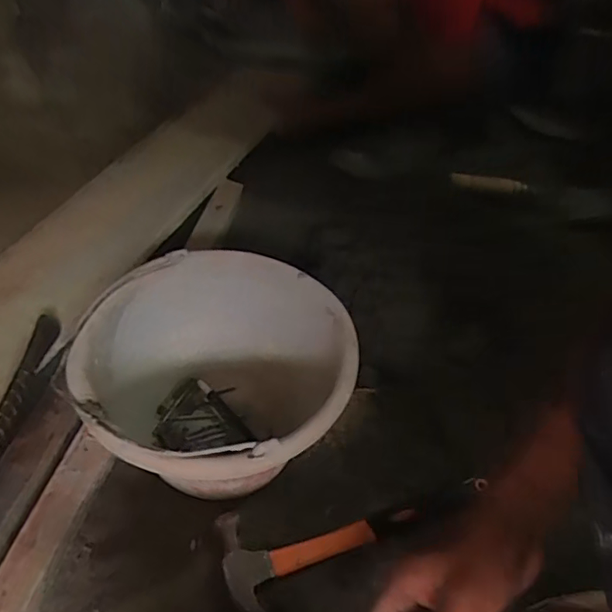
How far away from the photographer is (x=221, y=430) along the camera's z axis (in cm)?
60.0

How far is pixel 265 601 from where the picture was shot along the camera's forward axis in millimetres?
489

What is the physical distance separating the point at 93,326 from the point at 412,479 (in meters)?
0.371

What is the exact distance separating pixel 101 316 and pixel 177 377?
15.0 cm

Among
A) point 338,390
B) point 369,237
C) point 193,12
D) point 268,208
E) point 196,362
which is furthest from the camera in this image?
point 193,12

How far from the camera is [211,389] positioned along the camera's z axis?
0.636 m

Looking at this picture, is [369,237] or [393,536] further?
[369,237]

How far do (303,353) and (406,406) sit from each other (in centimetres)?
14.9

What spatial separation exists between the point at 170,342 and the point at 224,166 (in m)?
0.352

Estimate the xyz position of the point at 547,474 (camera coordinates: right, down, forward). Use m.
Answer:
(0.172, 0.120, 0.382)

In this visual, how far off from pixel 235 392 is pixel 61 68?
0.722 metres

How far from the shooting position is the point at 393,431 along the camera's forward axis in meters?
0.629

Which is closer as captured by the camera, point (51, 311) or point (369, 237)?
point (51, 311)

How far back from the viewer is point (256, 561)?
495 millimetres

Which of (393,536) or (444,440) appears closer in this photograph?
(393,536)

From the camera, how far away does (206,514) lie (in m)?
0.526

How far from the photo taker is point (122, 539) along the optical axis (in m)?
0.523

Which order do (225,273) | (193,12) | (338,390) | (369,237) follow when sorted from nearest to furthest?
(338,390) < (225,273) < (369,237) < (193,12)

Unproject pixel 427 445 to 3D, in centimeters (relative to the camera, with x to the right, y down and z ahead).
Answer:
(14.1, 16.2, 62.5)

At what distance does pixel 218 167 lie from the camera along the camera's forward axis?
0.832 m

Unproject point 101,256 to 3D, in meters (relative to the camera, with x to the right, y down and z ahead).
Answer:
(-0.268, -0.065, 0.704)

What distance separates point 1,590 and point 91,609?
0.082 meters

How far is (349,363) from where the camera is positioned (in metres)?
0.483
